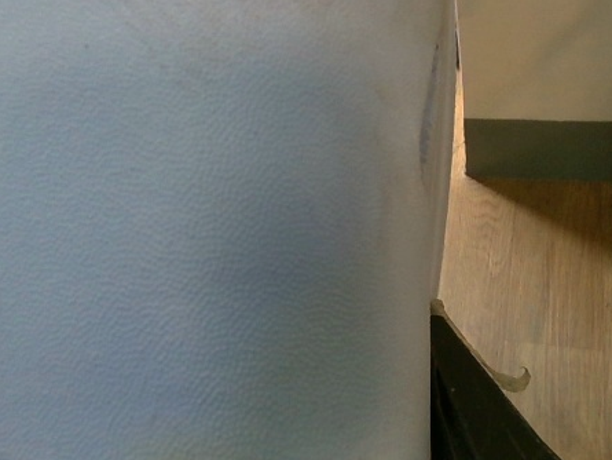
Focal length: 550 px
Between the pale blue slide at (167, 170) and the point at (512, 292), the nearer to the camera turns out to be the pale blue slide at (167, 170).
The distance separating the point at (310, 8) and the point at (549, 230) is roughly 68.5 cm.
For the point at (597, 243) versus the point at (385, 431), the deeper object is the point at (597, 243).
